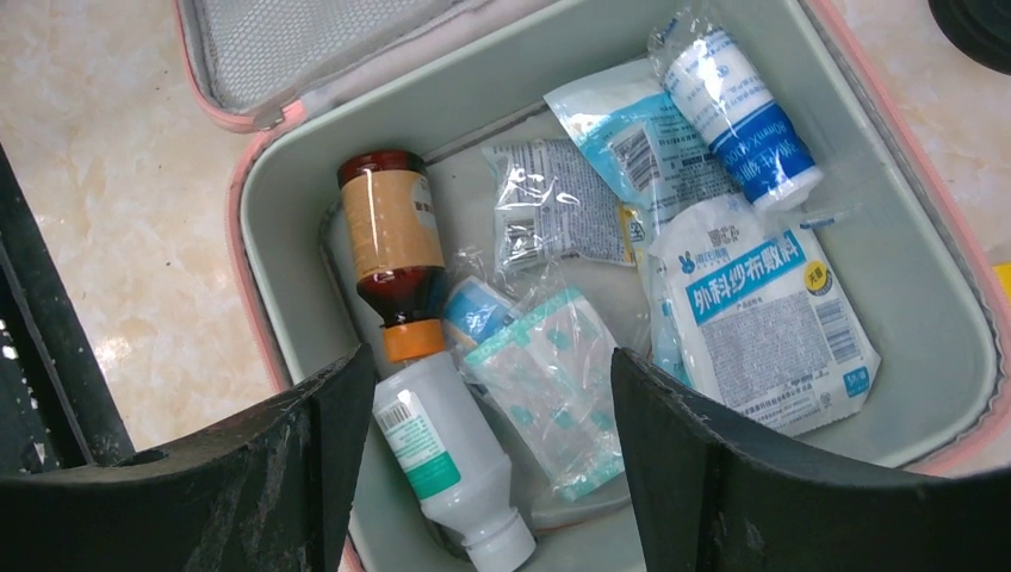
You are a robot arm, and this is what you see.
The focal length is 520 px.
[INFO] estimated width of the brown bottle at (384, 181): 41 mm
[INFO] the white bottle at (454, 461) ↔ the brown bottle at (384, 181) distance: 132 mm
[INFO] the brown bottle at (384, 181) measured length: 100 mm
